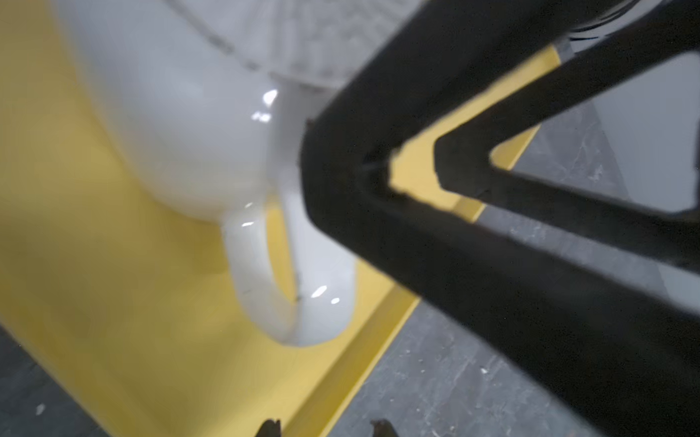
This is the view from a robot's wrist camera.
1. In this image, is the spot at x=20, y=430 over 17 cm away from the camera? (yes/no)
no
2. In this image, is the spot at x=124, y=210 over 9 cm away from the camera? (yes/no)
yes
3. In this image, is the spot at x=154, y=433 over 20 cm away from the camera? (yes/no)
no
4. In this image, is the spot at x=674, y=22 over 4 cm away from the camera? (yes/no)
yes
5. In this image, is the spot at x=108, y=224 over 20 cm away from the camera? (yes/no)
no
